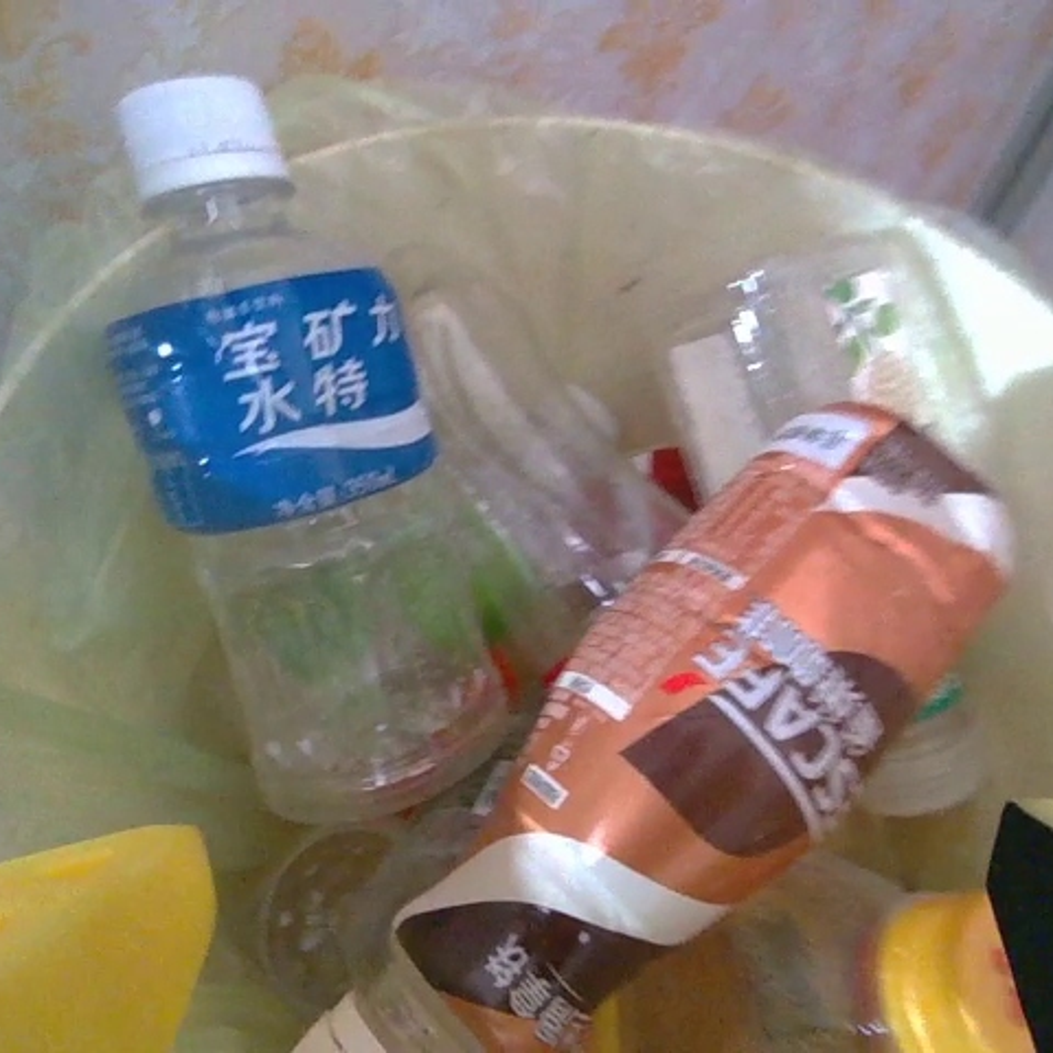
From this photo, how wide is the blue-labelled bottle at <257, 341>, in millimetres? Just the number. 58
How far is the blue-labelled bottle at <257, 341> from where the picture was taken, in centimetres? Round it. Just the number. 17
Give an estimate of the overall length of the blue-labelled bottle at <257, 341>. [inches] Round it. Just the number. 6
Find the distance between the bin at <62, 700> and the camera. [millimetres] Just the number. 168
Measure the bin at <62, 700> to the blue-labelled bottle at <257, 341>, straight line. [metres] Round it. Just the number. 0.08
